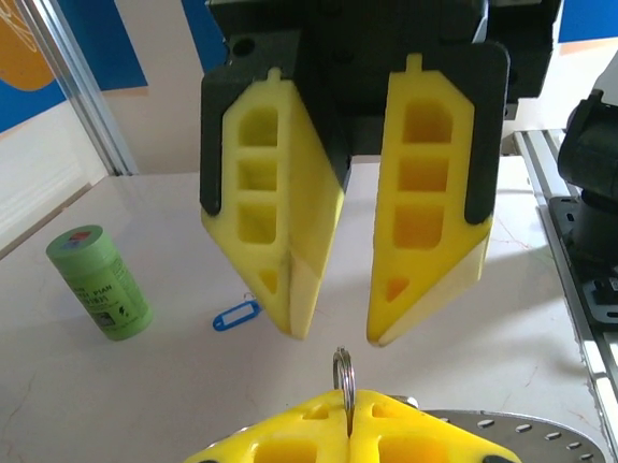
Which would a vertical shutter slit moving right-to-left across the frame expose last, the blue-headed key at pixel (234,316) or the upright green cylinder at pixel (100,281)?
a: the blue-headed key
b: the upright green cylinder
b: the upright green cylinder
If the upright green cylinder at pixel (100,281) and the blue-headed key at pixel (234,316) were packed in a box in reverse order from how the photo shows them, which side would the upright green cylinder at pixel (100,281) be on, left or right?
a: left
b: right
b: right
